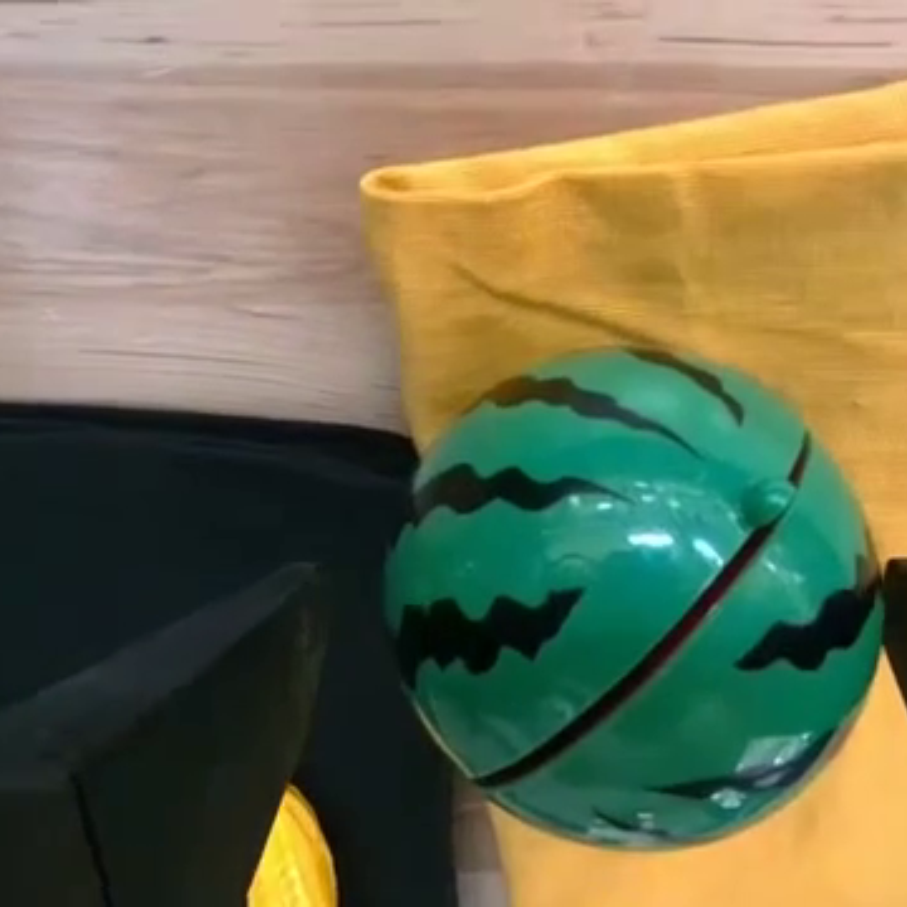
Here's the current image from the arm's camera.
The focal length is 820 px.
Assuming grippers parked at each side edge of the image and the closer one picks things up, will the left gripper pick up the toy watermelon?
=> No
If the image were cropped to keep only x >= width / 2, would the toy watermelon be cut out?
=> No
